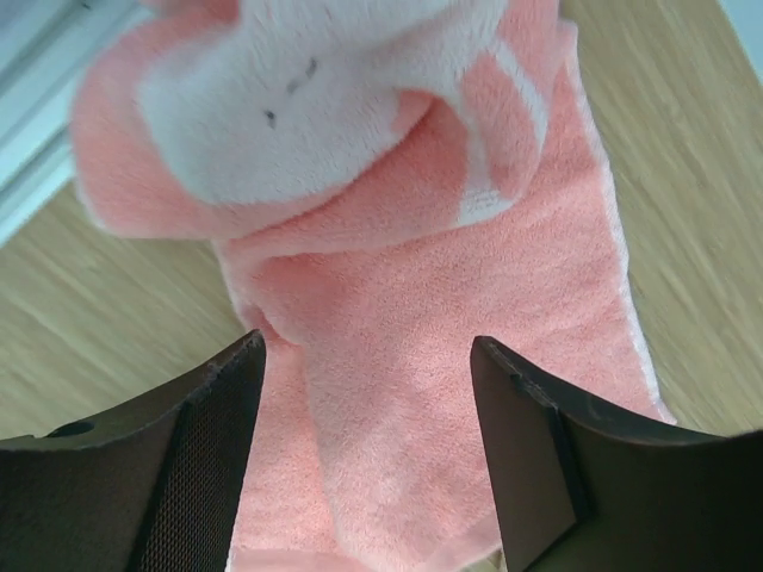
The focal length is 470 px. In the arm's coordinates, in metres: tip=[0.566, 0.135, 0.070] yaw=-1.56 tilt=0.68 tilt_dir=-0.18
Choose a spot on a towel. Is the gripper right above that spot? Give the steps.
Towel: pixel (405, 310)
Going straight down, the gripper lands at: (360, 320)
Offset right in the picture: about 0.019 m
Offset up in the picture: about 0.002 m
Picture right, in the arm's axes = (cos(yaw), sin(yaw)) = (cos(-1.56), sin(-1.56)) = (0.011, -1.000)
Picture up, in the arm's axes = (-sin(yaw), cos(yaw)) = (1.000, 0.011)
Move = offset right * picture right + offset up * picture up = 0.019 * (0.011, -1.000) + 0.002 * (1.000, 0.011) = (0.002, -0.019) m
New position = tip + move = (0.566, 0.135) + (0.002, -0.019) = (0.568, 0.116) m
Distance to move = sqrt(0.002^2 + (-0.019)^2) = 0.019 m
Lined up (within 0.02 m)? 0.019 < 0.02, so yes
